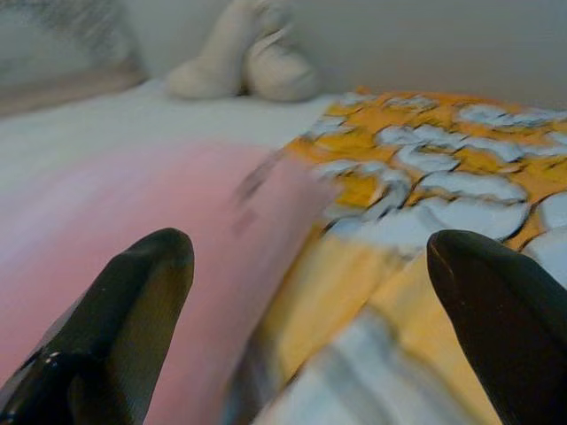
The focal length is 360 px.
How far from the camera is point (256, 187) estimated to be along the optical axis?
0.893 feet

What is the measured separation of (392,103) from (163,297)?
37.43 inches

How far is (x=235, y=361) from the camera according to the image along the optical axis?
190mm

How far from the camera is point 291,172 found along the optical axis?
12.37 inches

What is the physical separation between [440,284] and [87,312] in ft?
0.28

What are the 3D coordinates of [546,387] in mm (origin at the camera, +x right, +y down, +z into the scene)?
(45, 30, 63)

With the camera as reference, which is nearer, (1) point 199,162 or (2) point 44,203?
(2) point 44,203

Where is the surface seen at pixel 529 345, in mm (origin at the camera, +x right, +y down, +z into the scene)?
(45, 24, 66)

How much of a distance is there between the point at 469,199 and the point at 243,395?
0.40 meters

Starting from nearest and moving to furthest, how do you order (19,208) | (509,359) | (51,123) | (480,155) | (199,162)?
(509,359), (19,208), (199,162), (480,155), (51,123)

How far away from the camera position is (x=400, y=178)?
543mm

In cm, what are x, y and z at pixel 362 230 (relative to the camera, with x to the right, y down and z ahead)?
(9.3, 2.3, 42.1)

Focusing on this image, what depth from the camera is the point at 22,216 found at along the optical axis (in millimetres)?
211

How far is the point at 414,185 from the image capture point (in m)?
0.52

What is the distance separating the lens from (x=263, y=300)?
0.23 meters

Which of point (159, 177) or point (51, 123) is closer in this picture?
point (159, 177)

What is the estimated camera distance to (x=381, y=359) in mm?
213

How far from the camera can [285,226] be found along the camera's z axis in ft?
0.88

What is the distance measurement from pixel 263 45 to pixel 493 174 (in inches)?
28.48

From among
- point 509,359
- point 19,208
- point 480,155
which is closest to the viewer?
point 509,359

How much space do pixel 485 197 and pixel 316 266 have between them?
0.30m

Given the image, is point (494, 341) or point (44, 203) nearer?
point (494, 341)

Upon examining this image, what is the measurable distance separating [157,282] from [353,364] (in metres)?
0.17
